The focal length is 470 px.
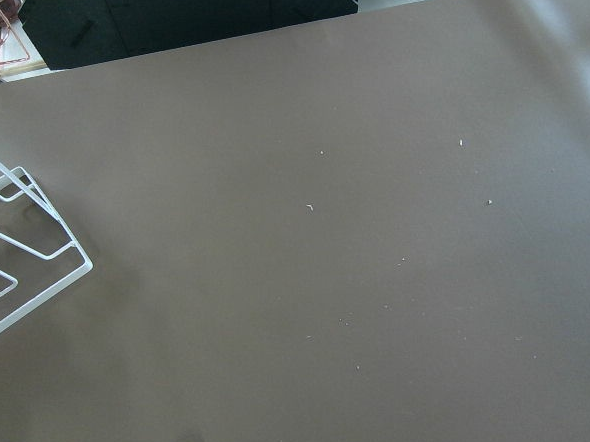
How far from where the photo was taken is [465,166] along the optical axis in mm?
476

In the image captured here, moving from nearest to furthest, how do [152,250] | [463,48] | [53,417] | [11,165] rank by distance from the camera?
[53,417] < [152,250] < [11,165] < [463,48]

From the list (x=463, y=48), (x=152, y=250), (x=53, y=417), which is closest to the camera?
(x=53, y=417)

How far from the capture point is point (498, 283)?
1.402ft

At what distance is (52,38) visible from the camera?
0.560m

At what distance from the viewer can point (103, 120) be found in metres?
0.495

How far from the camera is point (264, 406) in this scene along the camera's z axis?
0.383 m

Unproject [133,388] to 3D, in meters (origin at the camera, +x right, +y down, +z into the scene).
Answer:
(-0.134, 0.139, 0.388)

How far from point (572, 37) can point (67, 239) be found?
60.4 centimetres

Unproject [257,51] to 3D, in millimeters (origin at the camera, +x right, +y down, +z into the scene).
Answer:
(-43, -195, 535)

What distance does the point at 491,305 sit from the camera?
419 mm

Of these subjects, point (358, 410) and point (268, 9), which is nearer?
point (358, 410)

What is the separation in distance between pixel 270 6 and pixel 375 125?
19.7 cm

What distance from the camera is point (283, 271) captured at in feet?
1.409

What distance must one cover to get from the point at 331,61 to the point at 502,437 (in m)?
0.410

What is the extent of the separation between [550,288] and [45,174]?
499 millimetres

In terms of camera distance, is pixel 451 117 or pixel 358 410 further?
pixel 451 117

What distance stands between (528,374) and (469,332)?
58mm

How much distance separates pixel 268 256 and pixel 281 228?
0.031 meters

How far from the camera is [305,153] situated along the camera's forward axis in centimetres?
48.1

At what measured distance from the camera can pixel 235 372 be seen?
39.4 centimetres

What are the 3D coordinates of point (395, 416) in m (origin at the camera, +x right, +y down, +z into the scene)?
(0.082, 0.160, 0.381)

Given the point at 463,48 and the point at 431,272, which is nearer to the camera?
the point at 431,272
